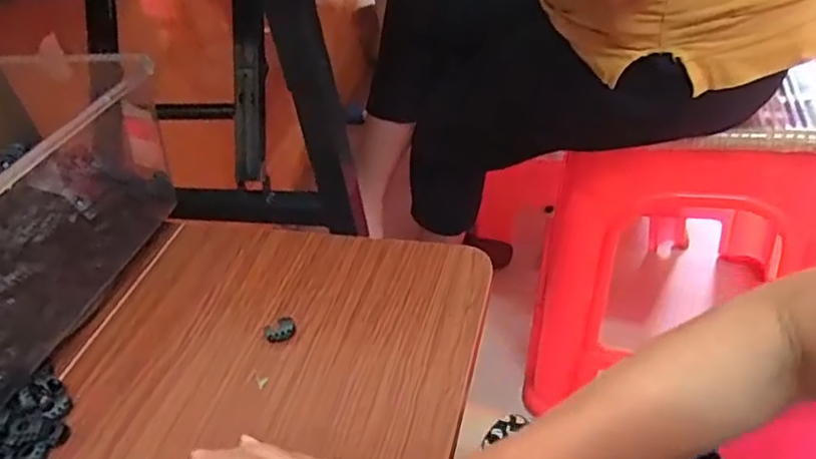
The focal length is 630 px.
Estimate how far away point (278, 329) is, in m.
0.455
